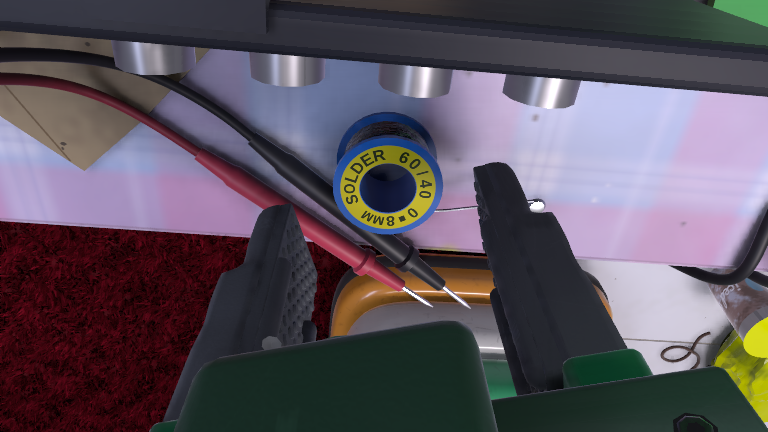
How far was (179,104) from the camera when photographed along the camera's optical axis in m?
0.177

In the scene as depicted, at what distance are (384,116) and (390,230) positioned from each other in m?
0.039

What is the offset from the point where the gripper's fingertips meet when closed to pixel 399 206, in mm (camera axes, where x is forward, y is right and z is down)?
(19, 3, -5)

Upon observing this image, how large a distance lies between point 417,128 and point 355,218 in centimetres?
3.8

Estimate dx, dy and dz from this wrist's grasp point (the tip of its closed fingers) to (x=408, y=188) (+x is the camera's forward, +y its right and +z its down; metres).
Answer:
(0.024, 0.007, -0.012)

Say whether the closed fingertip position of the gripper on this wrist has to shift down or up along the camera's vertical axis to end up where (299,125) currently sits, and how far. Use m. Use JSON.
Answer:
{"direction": "up", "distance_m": 0.034}

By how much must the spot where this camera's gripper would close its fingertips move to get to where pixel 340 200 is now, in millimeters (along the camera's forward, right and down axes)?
(14, -16, -7)

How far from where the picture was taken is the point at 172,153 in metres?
0.187

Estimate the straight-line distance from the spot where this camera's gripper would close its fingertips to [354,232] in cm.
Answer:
5.0

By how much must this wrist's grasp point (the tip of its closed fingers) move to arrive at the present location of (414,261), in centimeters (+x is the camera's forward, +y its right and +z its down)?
(4.3, 1.0, 1.5)

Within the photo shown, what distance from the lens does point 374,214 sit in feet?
0.575

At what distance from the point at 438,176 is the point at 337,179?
3.3 cm

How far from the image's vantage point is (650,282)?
948 mm

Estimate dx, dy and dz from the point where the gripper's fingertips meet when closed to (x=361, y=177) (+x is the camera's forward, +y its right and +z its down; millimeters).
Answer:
(10, -9, -15)

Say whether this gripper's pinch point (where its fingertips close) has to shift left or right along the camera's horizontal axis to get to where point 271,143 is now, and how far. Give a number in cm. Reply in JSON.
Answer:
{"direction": "left", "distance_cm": 4.1}

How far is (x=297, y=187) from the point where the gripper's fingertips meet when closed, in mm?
45

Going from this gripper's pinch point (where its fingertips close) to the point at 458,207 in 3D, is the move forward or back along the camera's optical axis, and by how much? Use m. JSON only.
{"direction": "forward", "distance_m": 0.042}

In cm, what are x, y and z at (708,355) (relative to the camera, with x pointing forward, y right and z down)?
(105.1, 65.3, 28.1)

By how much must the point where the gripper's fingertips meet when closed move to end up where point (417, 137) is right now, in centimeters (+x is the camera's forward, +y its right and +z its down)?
(1.8, 0.9, -2.9)

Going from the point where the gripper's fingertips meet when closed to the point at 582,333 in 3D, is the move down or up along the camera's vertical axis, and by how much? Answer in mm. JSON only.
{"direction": "down", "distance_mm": 18}
